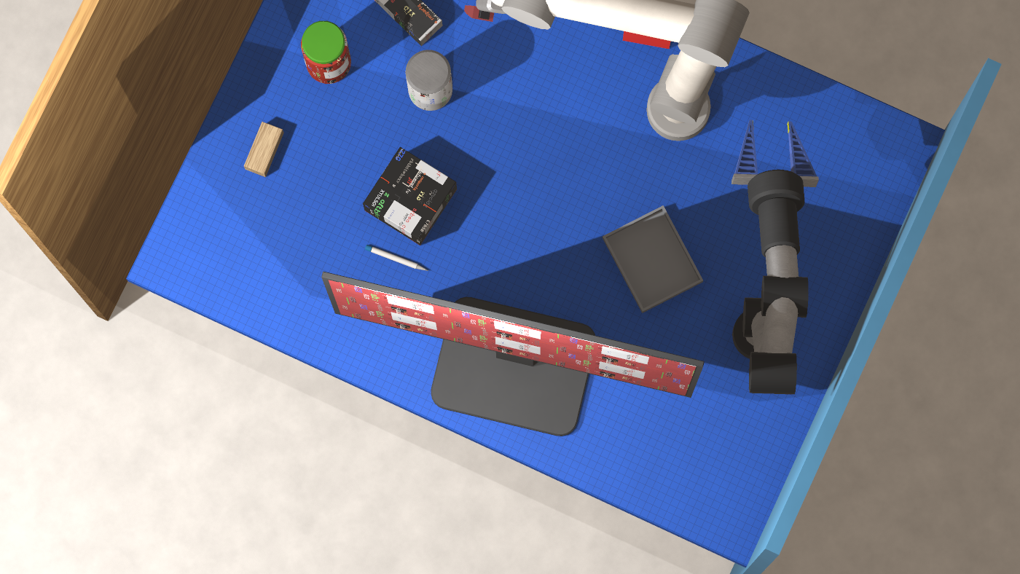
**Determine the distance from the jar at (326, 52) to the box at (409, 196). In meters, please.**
0.24 metres

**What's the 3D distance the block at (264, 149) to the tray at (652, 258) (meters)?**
0.60 metres

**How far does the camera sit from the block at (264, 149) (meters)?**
4.86 metres

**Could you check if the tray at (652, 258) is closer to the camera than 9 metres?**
Yep

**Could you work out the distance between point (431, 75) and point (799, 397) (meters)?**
0.72 metres

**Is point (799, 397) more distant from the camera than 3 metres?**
Yep

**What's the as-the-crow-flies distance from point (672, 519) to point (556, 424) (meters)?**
0.22 metres

